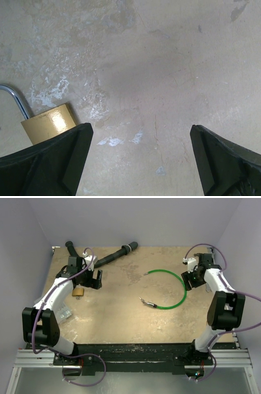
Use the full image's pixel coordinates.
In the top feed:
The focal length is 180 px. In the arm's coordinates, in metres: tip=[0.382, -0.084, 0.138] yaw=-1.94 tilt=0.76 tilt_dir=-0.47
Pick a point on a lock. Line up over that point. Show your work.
Lock: pixel (49, 123)
Spot straight below the gripper: (137, 108)
Gap right in the image ≈ -0.122 m
Gap up in the image ≈ -0.018 m
Image right, in the arm's axes = (cos(yaw), sin(yaw)) = (cos(-1.94), sin(-1.94)) = (-0.361, -0.933)
Image up, in the arm's axes = (-sin(yaw), cos(yaw)) = (0.933, -0.361)
Move = gap right × image right + gap up × image up = -0.122 × (-0.361, -0.933) + (-0.018) × (0.933, -0.361) = (0.027, 0.120) m
Goal = tip + move = (0.382, -0.084) + (0.027, 0.120) = (0.409, 0.036) m
Distance to move = √(0.027² + 0.120²) = 0.123 m
Lined up before moving (within 0.02 m)? 0.123 ≥ 0.02, so no
